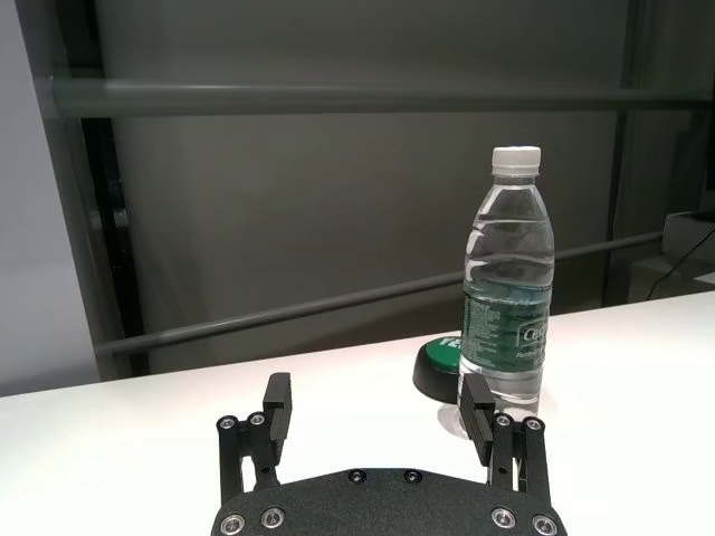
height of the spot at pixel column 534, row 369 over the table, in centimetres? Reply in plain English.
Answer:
It's 6.5cm up.
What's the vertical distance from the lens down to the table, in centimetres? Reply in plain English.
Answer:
It's 22.9cm up.
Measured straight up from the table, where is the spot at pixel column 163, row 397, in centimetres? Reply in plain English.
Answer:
Its height is 0.0cm.
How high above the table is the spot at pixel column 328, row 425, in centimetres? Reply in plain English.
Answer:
Its height is 0.0cm.
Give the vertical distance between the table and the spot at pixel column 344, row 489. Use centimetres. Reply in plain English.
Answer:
Its height is 15.2cm.
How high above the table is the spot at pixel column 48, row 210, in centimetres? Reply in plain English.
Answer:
It's 17.9cm up.
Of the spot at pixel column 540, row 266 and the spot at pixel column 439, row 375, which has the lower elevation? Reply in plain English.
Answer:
The spot at pixel column 439, row 375 is lower.
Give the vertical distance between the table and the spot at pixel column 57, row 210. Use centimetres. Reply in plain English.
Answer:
Its height is 17.8cm.
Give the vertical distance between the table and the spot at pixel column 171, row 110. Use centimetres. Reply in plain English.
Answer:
Its height is 28.4cm.
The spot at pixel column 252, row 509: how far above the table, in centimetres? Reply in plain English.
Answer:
Its height is 15.2cm.
